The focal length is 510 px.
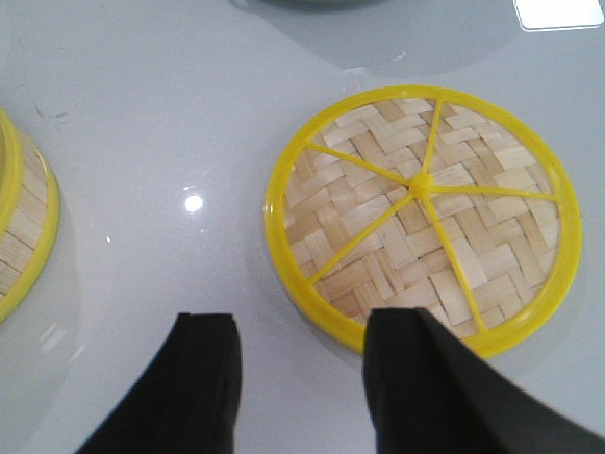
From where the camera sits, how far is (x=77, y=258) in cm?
39.1

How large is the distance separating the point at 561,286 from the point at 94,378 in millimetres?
316

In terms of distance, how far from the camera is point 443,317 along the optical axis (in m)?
0.331

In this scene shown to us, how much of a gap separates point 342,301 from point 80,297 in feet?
0.629

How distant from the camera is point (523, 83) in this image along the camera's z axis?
441 mm

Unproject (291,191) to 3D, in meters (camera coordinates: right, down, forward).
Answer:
(-0.009, -0.027, 0.382)

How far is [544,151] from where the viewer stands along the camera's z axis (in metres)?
0.385

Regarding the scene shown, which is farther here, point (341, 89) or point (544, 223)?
point (341, 89)

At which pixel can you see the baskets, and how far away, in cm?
(0, 233), 34.1 cm

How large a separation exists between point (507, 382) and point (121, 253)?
0.352m

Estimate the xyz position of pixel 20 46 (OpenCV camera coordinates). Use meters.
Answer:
(-0.277, -0.177, 0.497)

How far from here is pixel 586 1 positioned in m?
0.478

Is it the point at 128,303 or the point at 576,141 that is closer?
the point at 128,303

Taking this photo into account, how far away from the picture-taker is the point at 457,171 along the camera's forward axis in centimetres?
36.4

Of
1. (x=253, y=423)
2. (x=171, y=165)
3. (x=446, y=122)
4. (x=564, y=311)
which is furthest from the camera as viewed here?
(x=171, y=165)

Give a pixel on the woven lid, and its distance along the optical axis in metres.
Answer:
[423, 211], 0.348 metres

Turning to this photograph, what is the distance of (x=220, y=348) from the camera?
96 millimetres

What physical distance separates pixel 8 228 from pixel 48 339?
0.083 metres

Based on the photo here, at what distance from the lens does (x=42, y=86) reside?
471 mm
